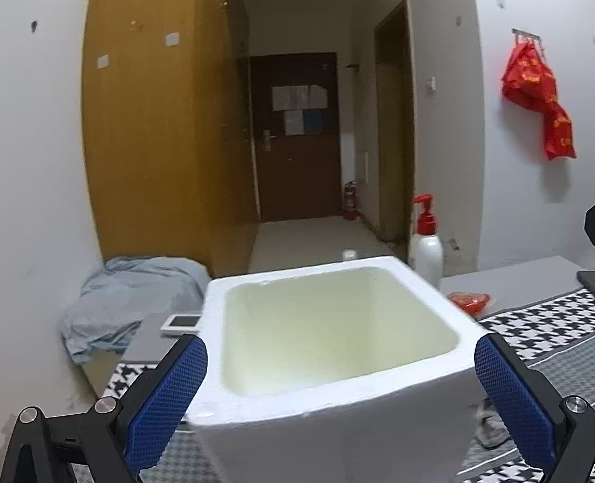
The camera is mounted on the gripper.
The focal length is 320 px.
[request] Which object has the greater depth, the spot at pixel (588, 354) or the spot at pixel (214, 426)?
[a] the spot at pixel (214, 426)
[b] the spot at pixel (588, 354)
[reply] [b]
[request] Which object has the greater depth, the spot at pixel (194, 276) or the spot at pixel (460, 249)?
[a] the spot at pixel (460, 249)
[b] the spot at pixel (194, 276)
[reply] [a]
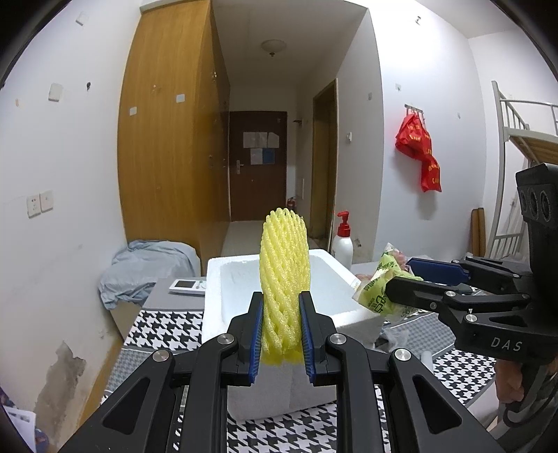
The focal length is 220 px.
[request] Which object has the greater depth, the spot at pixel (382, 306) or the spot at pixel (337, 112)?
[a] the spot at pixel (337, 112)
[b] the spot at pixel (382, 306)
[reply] [a]
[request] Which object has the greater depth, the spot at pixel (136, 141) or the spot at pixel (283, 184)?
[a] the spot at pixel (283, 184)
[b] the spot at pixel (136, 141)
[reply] [a]
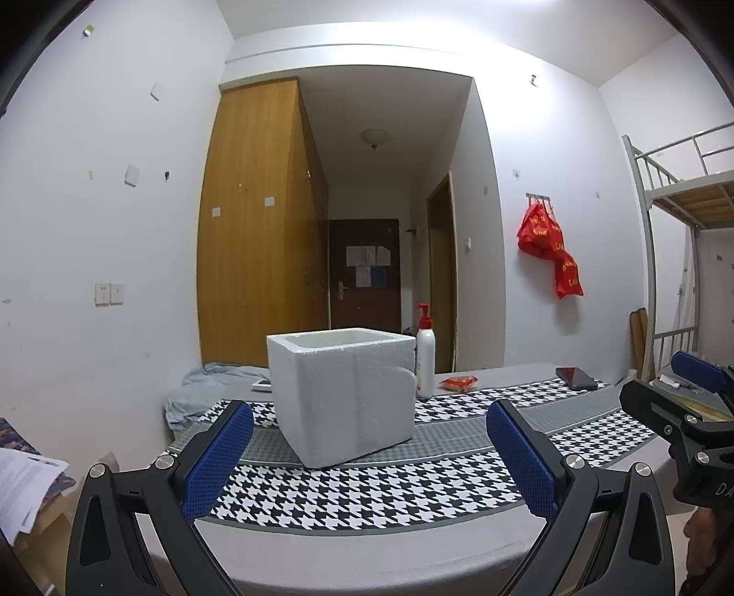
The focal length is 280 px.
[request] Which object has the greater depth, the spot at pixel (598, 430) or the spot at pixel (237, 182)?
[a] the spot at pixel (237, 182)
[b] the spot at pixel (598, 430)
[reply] [a]
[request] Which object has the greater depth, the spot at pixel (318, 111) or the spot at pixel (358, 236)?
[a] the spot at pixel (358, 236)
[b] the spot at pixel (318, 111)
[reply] [a]
